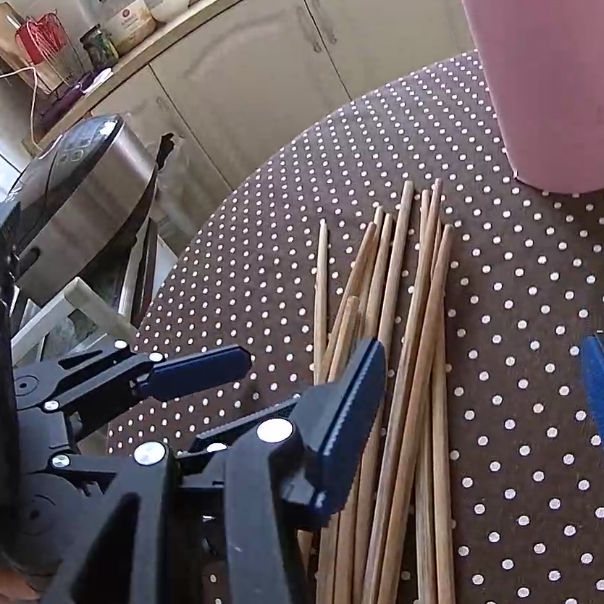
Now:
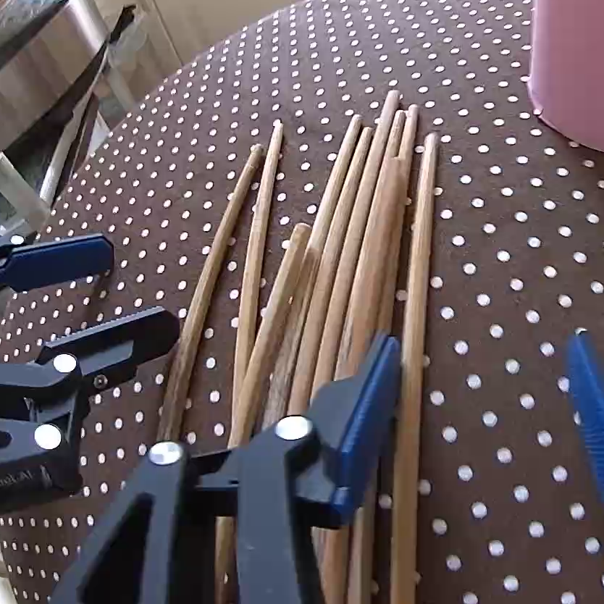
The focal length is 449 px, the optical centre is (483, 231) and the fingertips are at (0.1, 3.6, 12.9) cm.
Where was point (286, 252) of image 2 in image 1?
[341, 318]
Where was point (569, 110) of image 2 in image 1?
[535, 169]
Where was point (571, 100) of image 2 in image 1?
[535, 161]
